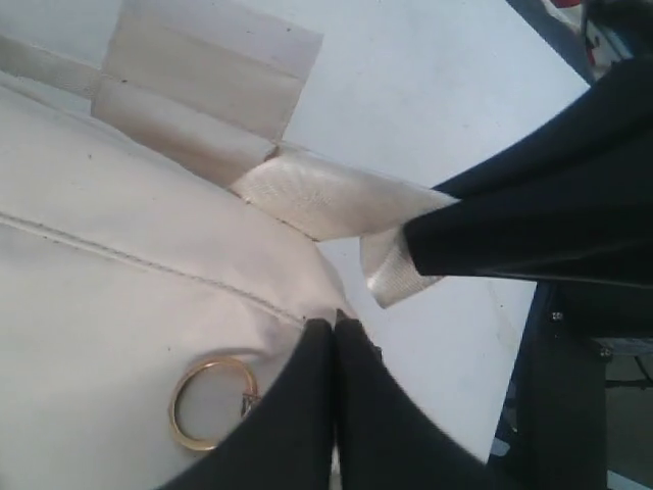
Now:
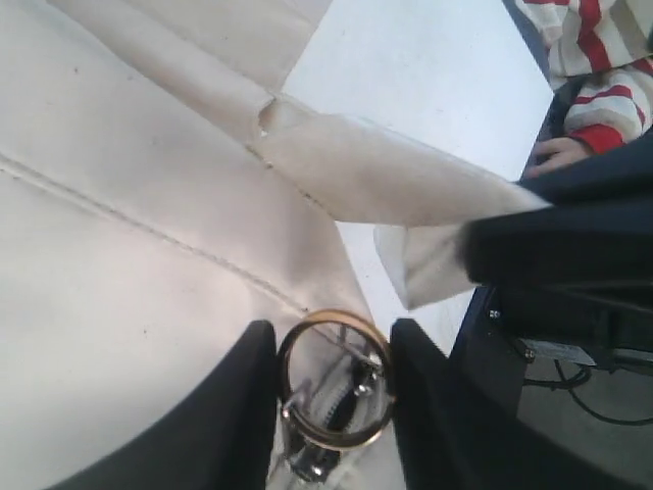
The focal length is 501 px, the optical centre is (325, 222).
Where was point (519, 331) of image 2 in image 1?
[589, 330]
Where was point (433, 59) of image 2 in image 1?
[450, 79]
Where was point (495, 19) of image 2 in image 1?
[511, 28]
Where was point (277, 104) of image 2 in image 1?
[279, 150]
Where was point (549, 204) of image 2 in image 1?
[458, 200]
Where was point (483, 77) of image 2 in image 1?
[507, 84]
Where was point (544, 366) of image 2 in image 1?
[625, 365]
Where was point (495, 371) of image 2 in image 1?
[570, 374]
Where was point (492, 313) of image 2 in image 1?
[554, 316]
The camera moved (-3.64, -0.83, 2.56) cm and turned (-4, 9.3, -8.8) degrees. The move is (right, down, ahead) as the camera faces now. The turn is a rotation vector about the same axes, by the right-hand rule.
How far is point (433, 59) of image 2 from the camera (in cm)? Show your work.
Same point in image 1: (450, 79)
Lens distortion: small
Corrected for the turn = (450, 79) rotated by (4, -9.3, 8.8) degrees = (391, 60)
Disparity in x = 391 − 433 = -42 px
Pixels from centre = 391 − 325 = 66 px
Depth = (focal length × move right − pixels from centre × move ahead) / disparity = (501 × (-3.64) − 66 × 2.56) / (-42) = (-1823.64 − 168.96) / (-42) = -1992.6 / (-42) = 47.4 cm
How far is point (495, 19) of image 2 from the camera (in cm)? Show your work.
Same point in image 1: (511, 28)
Lens distortion: small
Corrected for the turn = (511, 28) rotated by (4, -9.3, 8.8) degrees = (456, 22)
Disparity in x = 456 − 495 = -39 px
Pixels from centre = 456 − 325 = 131 px
Depth = (focal length × move right − pixels from centre × move ahead) / disparity = (501 × (-3.64) − 131 × 2.56) / (-39) = (-1823.64 − 335.36) / (-39) = -2159 / (-39) = 55.4 cm
